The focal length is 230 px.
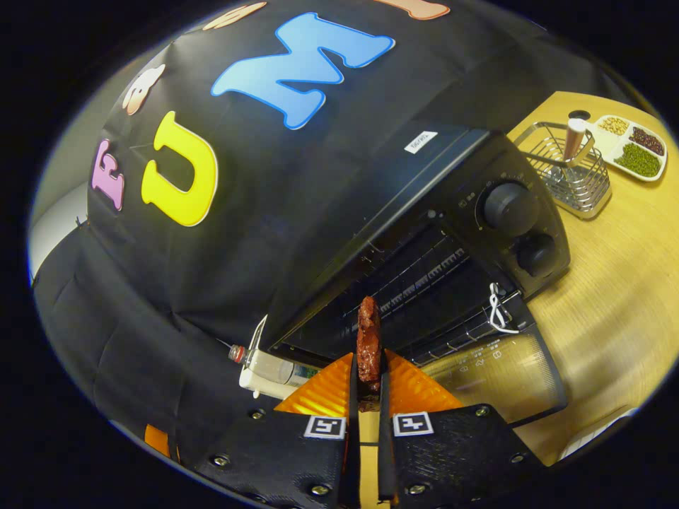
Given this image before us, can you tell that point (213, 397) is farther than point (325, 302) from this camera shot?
Yes

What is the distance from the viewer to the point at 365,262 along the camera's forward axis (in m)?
0.150

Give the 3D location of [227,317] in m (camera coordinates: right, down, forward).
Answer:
(-0.397, 0.242, 0.697)

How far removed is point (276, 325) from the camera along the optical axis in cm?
23.5

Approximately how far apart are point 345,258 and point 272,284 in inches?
21.71

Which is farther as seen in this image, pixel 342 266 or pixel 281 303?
pixel 281 303

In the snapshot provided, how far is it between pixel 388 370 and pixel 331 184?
453 millimetres

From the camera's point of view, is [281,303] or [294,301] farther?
[281,303]

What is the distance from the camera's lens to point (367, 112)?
349 millimetres

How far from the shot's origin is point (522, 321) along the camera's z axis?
0.151m

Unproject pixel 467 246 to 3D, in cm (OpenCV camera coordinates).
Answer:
(8.8, -0.7, 13.8)

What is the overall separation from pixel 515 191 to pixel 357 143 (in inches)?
14.71

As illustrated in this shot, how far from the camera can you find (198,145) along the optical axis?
1.344 ft

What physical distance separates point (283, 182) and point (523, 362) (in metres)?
0.543

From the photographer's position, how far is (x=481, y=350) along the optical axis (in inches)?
6.89

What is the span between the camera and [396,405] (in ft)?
0.226

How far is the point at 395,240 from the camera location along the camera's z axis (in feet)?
0.451

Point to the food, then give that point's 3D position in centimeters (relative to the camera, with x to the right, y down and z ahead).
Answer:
[369, 346], at (1.4, 5.3, 10.6)
